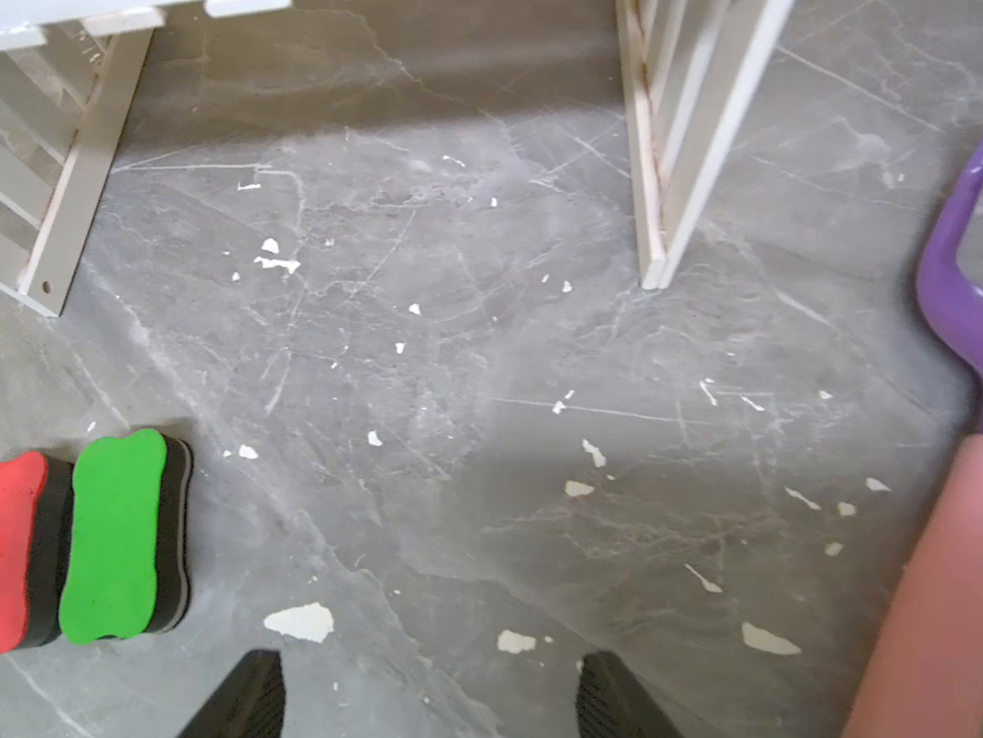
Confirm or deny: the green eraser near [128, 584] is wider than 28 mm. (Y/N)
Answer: Y
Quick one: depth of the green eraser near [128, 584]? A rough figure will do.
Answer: 195 mm
